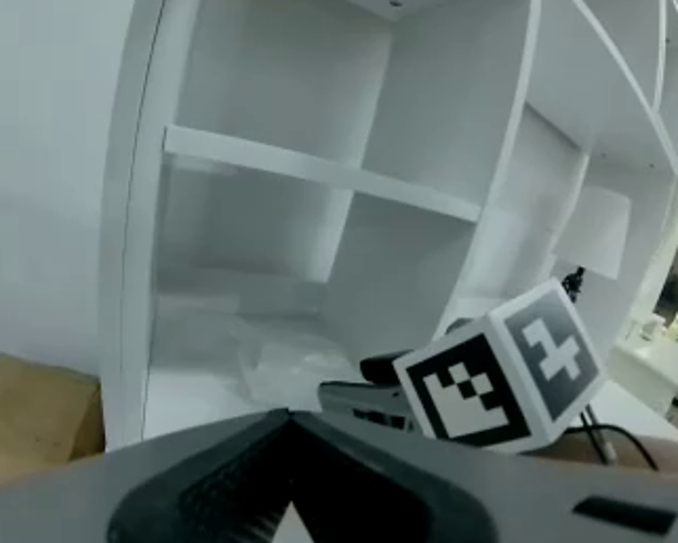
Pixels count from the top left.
[INFO] further back: point (228, 91) or point (422, 388): Point (228, 91).
[INFO] sensor-to-point (356, 236) distance: 0.445 meters.
[INFO] straight-line distance point (110, 144) to point (356, 236): 0.344 meters.
[INFO] true distance point (422, 388) to point (28, 148): 0.507 meters.
[INFO] point (28, 148) compared to point (110, 144), nearer: Point (110, 144).
[INFO] real distance point (228, 91) to point (485, 171): 0.319 meters.
